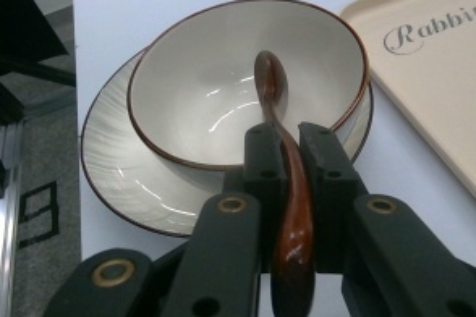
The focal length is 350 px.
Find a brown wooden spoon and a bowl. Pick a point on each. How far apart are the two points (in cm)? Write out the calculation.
Brown wooden spoon: pixel (293, 249), depth ≈ 7.9 cm
Bowl: pixel (193, 101), depth ≈ 21.6 cm
Offset across the image ≈ 7.6 cm
Depth offset = 21.6 − 7.9 = 13.7 cm
Distance = √(offset across the image² + depth offset²) = √(7.6² + 13.7²) = 15.7 cm
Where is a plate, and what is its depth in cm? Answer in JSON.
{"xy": [153, 190], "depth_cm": 20.7}
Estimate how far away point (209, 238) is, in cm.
6.7
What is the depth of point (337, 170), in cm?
8.8
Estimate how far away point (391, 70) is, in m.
0.254
